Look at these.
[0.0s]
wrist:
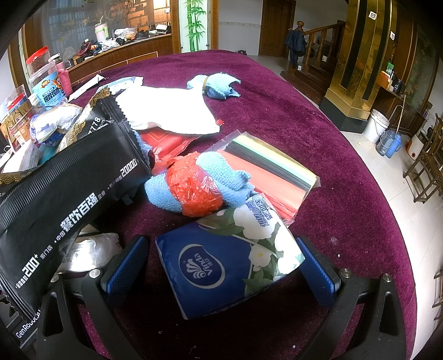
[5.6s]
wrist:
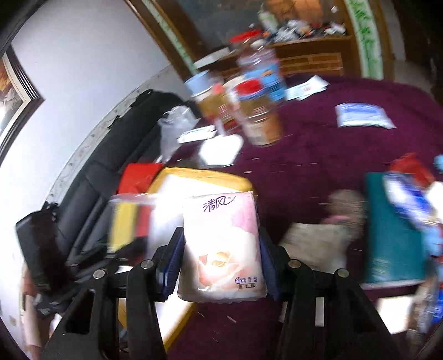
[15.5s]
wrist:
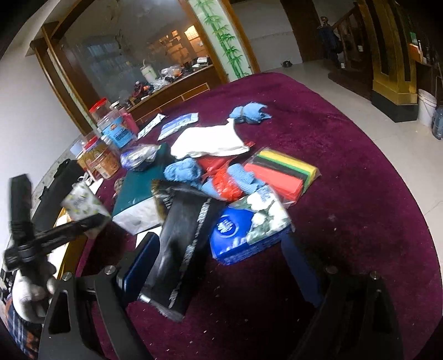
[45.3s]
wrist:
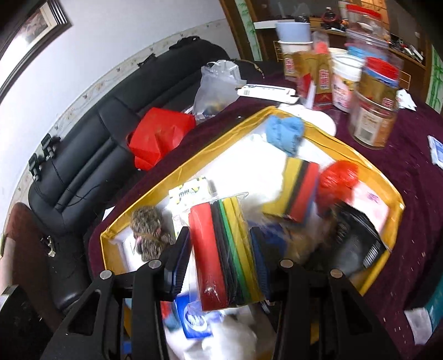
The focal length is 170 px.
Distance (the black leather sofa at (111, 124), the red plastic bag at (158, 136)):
0.424 metres
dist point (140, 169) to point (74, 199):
0.509 metres
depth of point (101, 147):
0.811 metres
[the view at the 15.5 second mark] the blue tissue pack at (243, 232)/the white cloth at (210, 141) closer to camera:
the blue tissue pack
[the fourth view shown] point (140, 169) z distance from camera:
0.867 metres
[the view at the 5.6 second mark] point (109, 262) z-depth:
0.135 metres
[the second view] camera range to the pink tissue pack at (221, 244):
0.101 metres
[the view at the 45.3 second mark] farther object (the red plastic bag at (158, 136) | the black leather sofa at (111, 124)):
the black leather sofa
